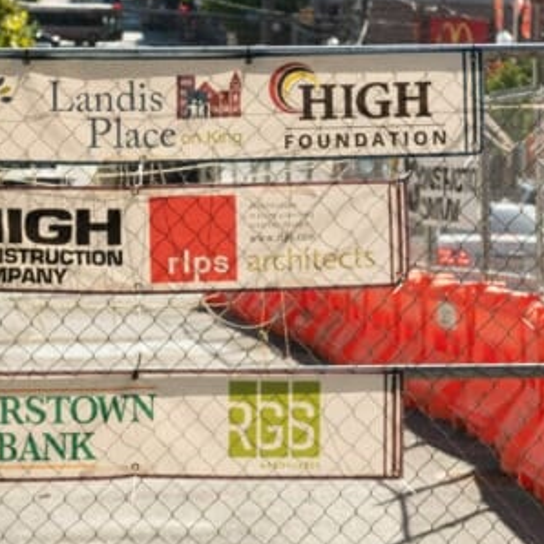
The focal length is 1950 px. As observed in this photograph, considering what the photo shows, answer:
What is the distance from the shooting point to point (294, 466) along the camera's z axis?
641 centimetres

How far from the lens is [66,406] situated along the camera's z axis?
6.39 meters

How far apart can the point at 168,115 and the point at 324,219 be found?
609mm

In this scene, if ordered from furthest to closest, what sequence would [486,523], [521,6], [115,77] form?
[521,6], [486,523], [115,77]

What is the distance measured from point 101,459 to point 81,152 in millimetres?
1001

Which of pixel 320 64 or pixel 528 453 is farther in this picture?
pixel 528 453

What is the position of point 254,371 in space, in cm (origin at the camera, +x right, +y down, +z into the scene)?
(-6, 32, 635)

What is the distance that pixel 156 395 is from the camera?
6.34 metres

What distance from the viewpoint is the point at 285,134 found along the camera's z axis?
630 cm

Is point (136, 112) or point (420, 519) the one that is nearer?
point (136, 112)

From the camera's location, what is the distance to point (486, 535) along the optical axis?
10.7 m

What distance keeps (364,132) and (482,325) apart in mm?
7903

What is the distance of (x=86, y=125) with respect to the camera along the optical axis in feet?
20.7

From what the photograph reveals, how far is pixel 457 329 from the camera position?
1481 cm

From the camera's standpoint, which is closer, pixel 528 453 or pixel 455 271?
pixel 528 453

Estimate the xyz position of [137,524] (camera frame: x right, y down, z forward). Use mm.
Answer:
(-753, 1419, 11015)

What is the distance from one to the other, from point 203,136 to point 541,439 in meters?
5.84

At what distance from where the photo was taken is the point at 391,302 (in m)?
17.3

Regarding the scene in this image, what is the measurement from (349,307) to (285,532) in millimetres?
8137

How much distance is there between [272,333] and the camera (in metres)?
23.1

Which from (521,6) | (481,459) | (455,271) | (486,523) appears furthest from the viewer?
(521,6)

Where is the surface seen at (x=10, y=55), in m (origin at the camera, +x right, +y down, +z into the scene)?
(-0.84, -0.70, 6.26)

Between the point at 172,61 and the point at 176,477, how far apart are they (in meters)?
1.38
